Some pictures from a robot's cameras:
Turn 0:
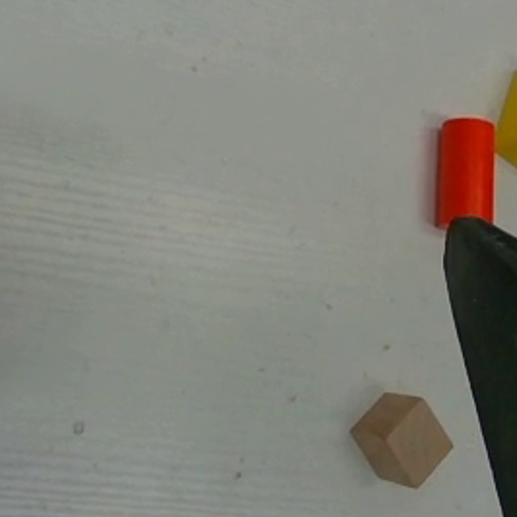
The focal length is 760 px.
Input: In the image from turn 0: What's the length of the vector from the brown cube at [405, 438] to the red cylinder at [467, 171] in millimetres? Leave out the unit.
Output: 118
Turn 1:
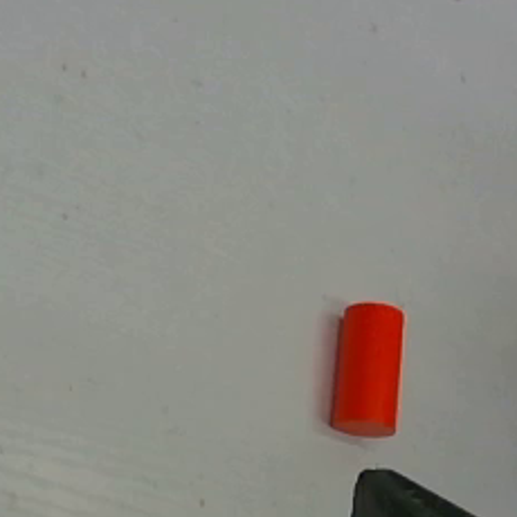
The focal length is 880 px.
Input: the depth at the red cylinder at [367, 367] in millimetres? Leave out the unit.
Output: 344
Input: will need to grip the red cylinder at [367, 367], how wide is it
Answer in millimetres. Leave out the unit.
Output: 26
